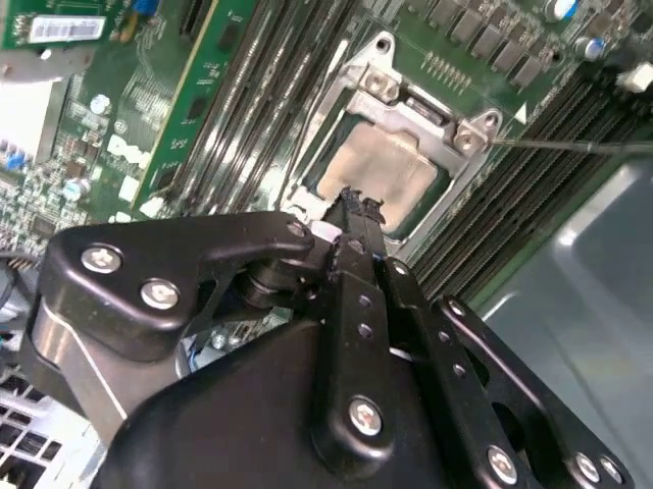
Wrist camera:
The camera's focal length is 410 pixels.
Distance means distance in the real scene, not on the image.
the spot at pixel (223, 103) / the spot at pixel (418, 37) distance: 8.3 cm
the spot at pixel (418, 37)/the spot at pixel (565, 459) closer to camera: The spot at pixel (565, 459)
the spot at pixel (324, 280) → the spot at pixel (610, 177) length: 15.7 cm
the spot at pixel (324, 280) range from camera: 10.5 cm
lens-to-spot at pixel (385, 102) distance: 16.7 cm
